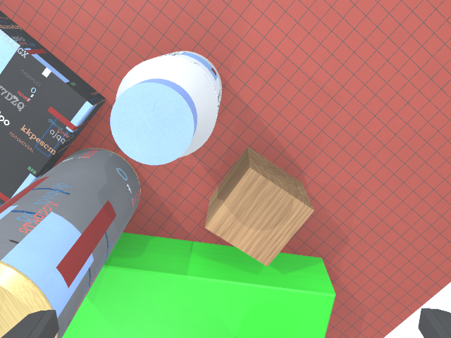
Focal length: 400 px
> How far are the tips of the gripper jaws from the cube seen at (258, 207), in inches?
about 5.0 inches
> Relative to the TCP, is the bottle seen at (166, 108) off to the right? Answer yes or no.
no
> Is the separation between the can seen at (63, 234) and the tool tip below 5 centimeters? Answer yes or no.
no
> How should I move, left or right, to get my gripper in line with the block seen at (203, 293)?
left
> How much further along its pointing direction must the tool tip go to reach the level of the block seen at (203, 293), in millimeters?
about 122 millimeters
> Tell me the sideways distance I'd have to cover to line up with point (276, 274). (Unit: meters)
0.026 meters right
